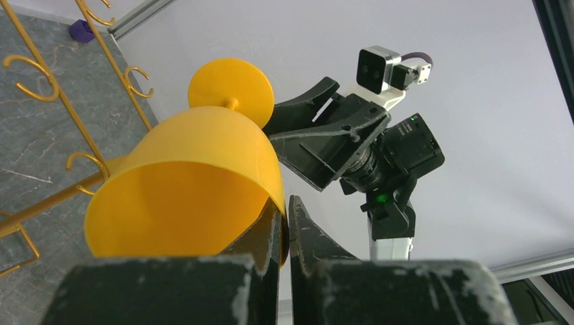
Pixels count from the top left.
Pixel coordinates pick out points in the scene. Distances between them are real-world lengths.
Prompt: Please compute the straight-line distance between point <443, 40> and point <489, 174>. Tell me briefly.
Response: Close to 0.340m.

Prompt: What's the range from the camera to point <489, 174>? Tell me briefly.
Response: The camera is 0.711m from point <489, 174>.

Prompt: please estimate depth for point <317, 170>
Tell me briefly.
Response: I'd estimate 0.285m.

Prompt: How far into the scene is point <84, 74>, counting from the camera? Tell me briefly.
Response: Estimated at 0.652m.

